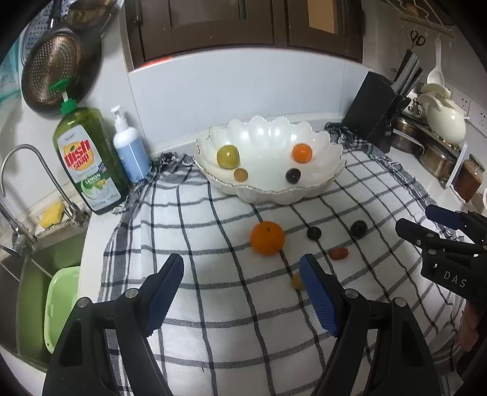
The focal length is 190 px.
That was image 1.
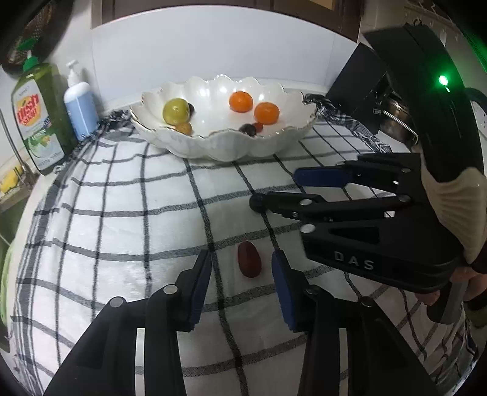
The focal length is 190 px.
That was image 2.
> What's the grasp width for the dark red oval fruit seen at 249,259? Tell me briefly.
Approximately 1.8 cm.
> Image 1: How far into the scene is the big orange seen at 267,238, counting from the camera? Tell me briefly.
Somewhere near 23.3 cm.
